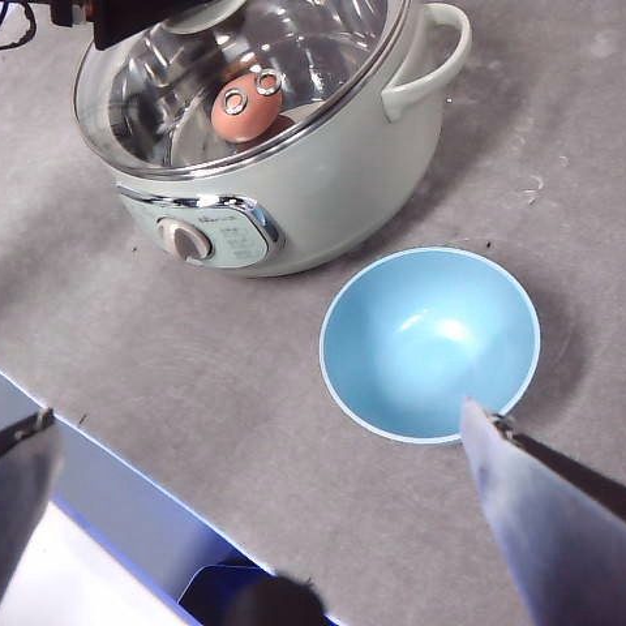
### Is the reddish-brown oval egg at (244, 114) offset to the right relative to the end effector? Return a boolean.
false

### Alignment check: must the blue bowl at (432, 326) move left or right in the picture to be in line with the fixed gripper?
left

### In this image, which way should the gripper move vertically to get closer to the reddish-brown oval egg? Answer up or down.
up

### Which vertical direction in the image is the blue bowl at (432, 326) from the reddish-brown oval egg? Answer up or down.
down

